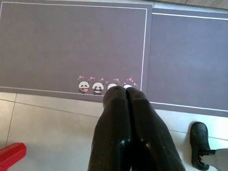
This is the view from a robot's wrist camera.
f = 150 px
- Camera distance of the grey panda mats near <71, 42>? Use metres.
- The depth is 0.662 metres.
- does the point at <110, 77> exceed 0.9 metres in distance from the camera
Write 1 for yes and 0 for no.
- 0
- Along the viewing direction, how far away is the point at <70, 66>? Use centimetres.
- It's 65.5 centimetres away.
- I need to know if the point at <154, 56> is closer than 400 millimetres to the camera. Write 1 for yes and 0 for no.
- 0
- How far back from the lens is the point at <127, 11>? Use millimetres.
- Roughly 660 millimetres from the viewpoint.
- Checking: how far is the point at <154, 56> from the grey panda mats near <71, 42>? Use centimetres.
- ~38.1 centimetres
